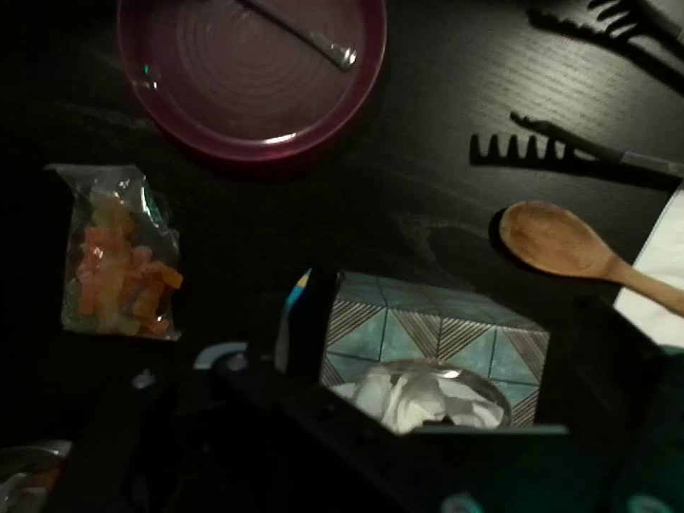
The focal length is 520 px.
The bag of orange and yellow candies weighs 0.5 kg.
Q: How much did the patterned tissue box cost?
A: Can't tell from the photo.
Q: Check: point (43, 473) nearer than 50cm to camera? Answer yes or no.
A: Yes.
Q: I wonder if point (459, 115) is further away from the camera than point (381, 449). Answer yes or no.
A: Yes.
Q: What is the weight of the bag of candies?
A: 0.5 kg
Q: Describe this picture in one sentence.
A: A dimly lit dark table seen from above holds a purple dish with a utensil in it, a clear bag of gummy candies, a patterned tissue box, a wooden spoon and black pronged utensils, with part of a gripper at the bottom.
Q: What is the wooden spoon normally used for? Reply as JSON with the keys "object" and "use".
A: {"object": "wooden spoon", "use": "stirring and mixing food"}
